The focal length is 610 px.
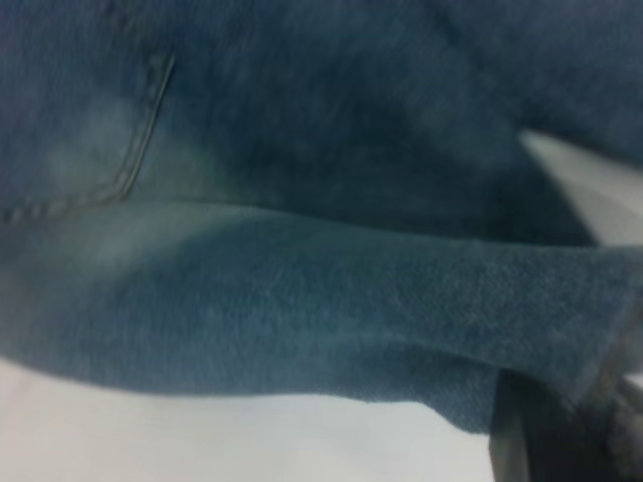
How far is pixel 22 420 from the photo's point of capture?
1.070 feet

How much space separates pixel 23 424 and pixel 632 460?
0.32m

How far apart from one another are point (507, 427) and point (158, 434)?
23.2cm

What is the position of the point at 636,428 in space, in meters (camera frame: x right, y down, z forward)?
(0.051, 0.029, 0.099)

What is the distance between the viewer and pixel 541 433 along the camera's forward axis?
3.86 inches

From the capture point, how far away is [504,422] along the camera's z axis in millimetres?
116

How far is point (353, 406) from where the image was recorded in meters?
0.28

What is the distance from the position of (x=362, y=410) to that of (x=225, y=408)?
6.6 cm

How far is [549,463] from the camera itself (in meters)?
0.09

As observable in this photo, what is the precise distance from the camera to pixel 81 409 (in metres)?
0.32

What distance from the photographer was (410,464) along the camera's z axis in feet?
0.92

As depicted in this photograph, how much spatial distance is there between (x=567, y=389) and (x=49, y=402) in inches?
11.15

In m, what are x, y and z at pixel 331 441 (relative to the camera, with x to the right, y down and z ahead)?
(0.007, 0.091, 0.287)

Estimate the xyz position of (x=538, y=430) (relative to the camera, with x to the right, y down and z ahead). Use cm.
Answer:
(3.6, 2.9, 9.9)

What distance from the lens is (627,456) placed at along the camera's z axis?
0.305 ft

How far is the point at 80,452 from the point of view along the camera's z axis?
31.8 centimetres

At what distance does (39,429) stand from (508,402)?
285 mm
